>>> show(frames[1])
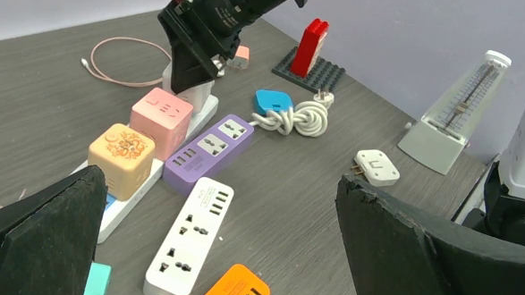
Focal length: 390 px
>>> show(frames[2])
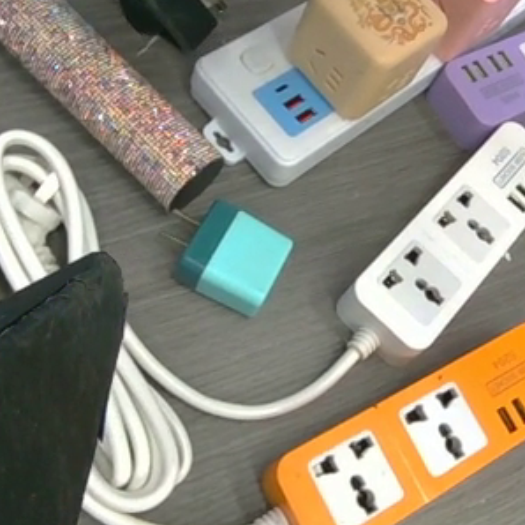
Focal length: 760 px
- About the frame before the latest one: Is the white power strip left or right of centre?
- Left
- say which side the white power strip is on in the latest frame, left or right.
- Right
